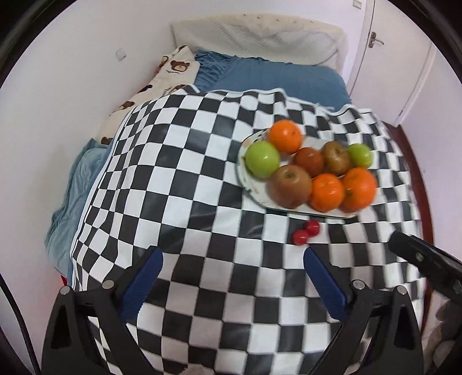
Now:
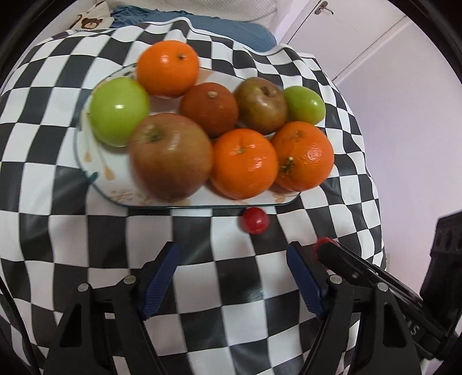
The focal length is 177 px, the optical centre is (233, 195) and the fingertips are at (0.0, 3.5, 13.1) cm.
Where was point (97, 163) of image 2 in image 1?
[249, 184]
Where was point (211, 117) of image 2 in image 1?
[310, 167]
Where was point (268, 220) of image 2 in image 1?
[339, 227]
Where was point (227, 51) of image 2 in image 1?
[312, 118]
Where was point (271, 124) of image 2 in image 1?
[341, 170]
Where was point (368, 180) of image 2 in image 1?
[408, 206]
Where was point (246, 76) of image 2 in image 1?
[325, 137]
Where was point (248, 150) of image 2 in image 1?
[328, 185]
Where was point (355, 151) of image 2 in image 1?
[399, 184]
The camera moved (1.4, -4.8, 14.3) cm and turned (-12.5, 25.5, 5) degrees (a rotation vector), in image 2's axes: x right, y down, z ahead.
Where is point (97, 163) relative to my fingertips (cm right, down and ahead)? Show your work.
In image 1: (249, 184)
Lens distortion: too large to triangulate
Estimated depth: about 11.6 cm
Right of the camera: about -11.6 cm
Down from the camera: about -2.7 cm
From the fingertips = (right, down, depth) - fingertips = (-11.6, -2.7, 11.6) - (0.0, 3.5, 13.1) = (-11.6, -6.2, -1.5) cm
Would closing now pinch that exact spot? no
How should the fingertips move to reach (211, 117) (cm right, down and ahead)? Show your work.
In image 1: (310, 167)
Lens distortion: too large to triangulate
Estimated depth: about 13.4 cm
Right of the camera: about -1.8 cm
Down from the camera: about -6.4 cm
From the fingertips = (right, down, depth) - fingertips = (-1.8, -6.4, 13.4) - (0.0, 3.5, 13.1) = (-1.8, -9.9, 0.3) cm
Would closing now pinch that exact spot? no
